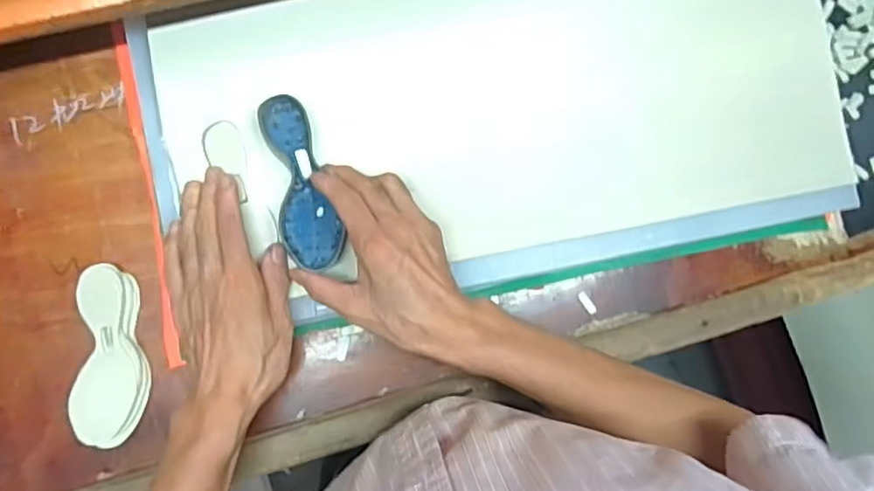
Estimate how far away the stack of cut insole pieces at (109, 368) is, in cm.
50.4
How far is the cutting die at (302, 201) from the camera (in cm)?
47.1
